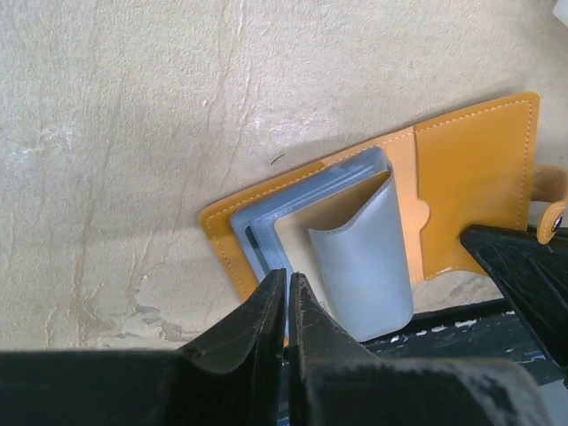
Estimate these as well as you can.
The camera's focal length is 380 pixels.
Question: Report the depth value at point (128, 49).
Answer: 12.6 centimetres or so.

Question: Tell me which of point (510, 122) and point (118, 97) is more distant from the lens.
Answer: That's point (510, 122).

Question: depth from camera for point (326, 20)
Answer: About 13.7 centimetres from the camera.

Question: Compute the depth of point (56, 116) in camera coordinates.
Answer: Point (56, 116) sits about 13.1 centimetres away.

